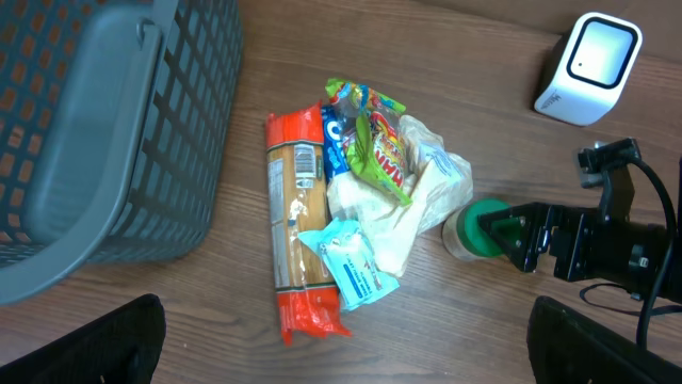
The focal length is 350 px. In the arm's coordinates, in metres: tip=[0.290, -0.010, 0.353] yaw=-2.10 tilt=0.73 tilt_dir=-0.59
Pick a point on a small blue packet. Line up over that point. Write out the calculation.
Small blue packet: pixel (339, 243)
Going straight down, the gripper lands at: (326, 296)
Error right in the picture ≈ 0.013 m
Error up in the picture ≈ 0.059 m
Picture right, in the arm's axes = (cos(yaw), sin(yaw)) = (cos(-2.10), sin(-2.10)) = (-0.505, -0.863)
Picture up, in the arm's axes = (-sin(yaw), cos(yaw)) = (0.863, -0.505)
Move = error right × picture right + error up × picture up = 0.013 × (-0.505, -0.863) + 0.059 × (0.863, -0.505) = (0.044, -0.041) m
Target = tip + move = (0.290, -0.010) + (0.044, -0.041) = (0.334, -0.051) m
Length of the move = √(0.044² + (-0.041)²) = 0.060 m
Lined up before the move (within 0.02 m)? 0.060 ≥ 0.02, so no
